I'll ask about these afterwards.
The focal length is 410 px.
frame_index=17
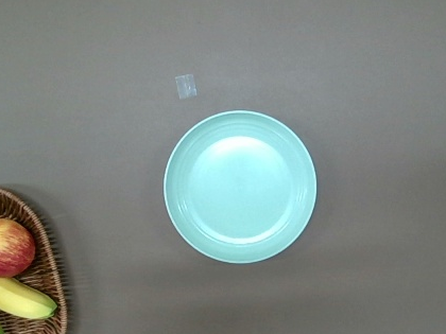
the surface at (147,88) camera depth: 22 inches
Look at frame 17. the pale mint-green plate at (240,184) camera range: 22 inches
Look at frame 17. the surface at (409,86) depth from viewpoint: 21 inches
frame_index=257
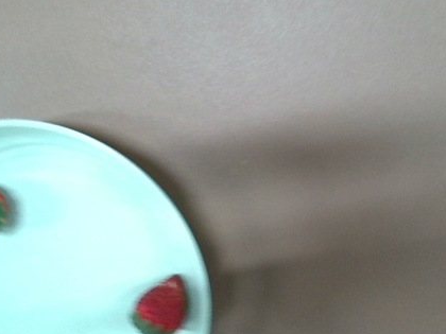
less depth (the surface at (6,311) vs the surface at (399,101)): the surface at (399,101)
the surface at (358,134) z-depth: 8 inches
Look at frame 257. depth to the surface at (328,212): 9 inches
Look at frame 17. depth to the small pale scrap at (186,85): 22 inches
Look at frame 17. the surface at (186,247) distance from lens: 22 inches
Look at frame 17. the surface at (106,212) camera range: 22 inches
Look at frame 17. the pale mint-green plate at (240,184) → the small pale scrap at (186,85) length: 6 inches
